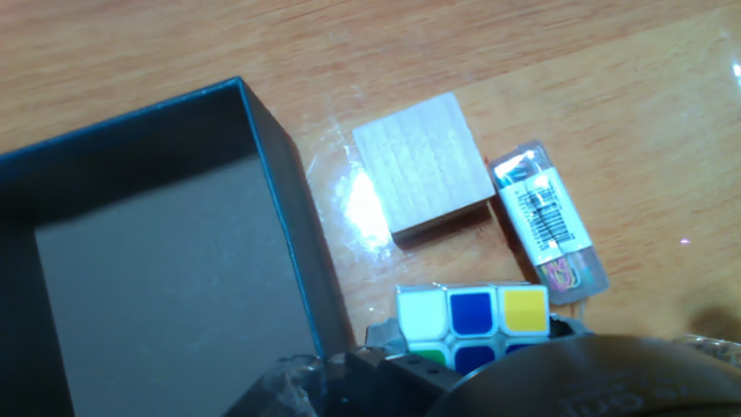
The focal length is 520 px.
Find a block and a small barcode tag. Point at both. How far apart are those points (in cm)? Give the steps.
Block: at (420, 156), depth ≈ 22.6 cm
Small barcode tag: at (549, 226), depth ≈ 21.6 cm
Difference across the image ≈ 6.0 cm
Depth difference = 22.6 − 21.6 = 1.0 cm
Total distance = √(difference across the image² + depth difference²) = √(6.0² + 1.0²) = 6.1 cm
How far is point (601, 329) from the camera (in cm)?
26.0
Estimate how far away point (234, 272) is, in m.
0.272
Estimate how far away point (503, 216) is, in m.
0.270
